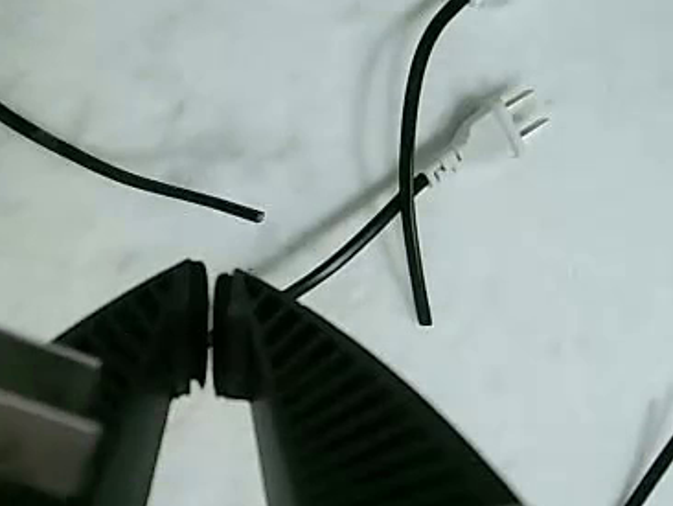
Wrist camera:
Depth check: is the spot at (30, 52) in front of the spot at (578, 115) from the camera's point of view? Yes
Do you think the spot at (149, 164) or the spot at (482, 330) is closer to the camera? spot at (149, 164)
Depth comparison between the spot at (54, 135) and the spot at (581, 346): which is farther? spot at (581, 346)
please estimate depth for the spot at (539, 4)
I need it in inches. 12.8
